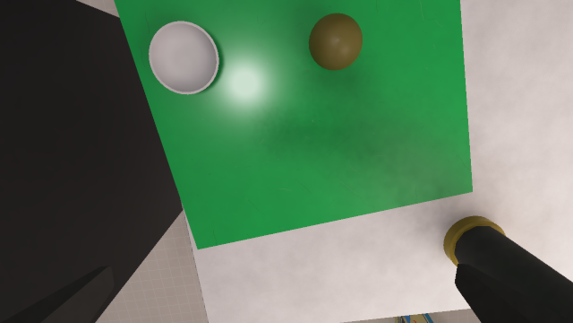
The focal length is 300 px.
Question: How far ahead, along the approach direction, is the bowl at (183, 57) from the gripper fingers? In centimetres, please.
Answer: about 34.5 centimetres

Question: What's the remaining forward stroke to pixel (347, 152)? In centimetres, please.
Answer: about 35.1 centimetres

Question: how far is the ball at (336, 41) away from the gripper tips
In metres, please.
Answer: about 0.308 metres

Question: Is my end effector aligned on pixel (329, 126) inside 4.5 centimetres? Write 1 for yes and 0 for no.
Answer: 0

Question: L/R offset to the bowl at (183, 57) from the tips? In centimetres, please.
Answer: 13.6 centimetres left

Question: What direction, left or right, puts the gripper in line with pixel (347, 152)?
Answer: right

